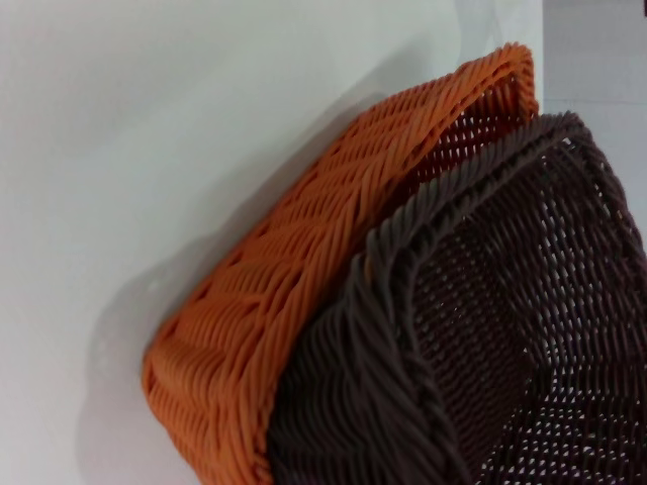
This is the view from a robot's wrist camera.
Question: Point (106,345) closer than point (448,157)? True or false?
Answer: true

Question: Tell me how far into the scene point (271,75) sits, measured from the camera. Roughly is fine.
Answer: 32 cm

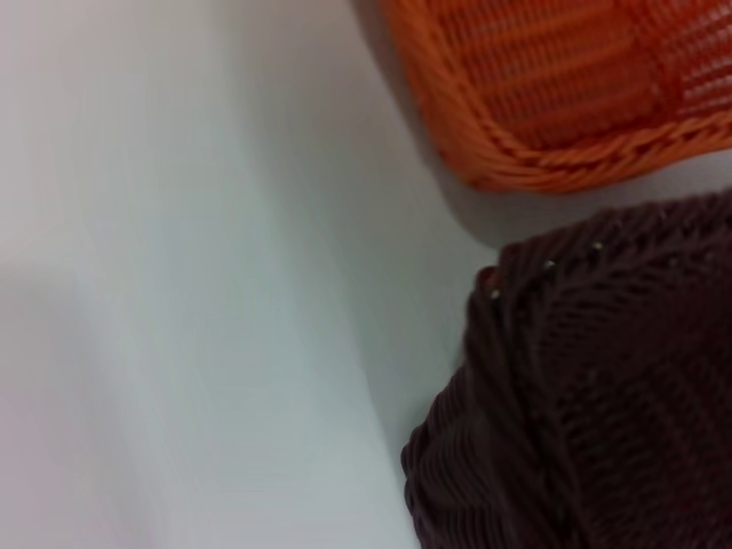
Question: The orange basket seen at (549,93) closer than point (310,273)? True or false?
Answer: false

Question: Tell me how far into the scene point (381,287) sits, measured from the camera. Roughly is fine.
Answer: 32 cm

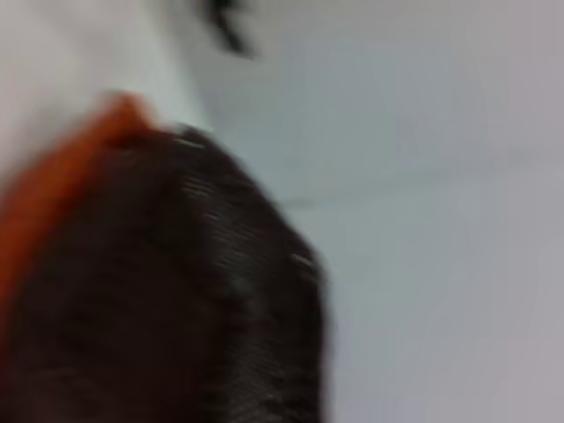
Question: Point (487,277) closer than point (447,34)? True or false?
Answer: false

Question: Tell me how far into the scene point (473,315) sits, measured from the camera. Roughly is fine.
Answer: 94 cm

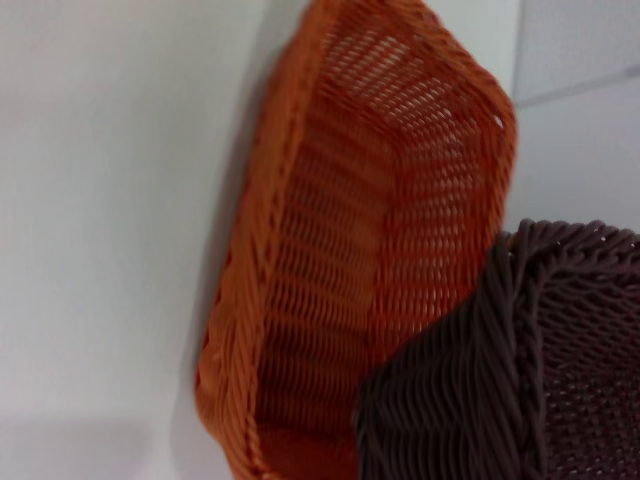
Question: Point (213,222) closer than the orange basket seen at (340,251)? True or false?
Answer: true

Question: Tell me how far into the scene point (250,320) sits, measured from the camera. Roughly is fine.
Answer: 27 cm

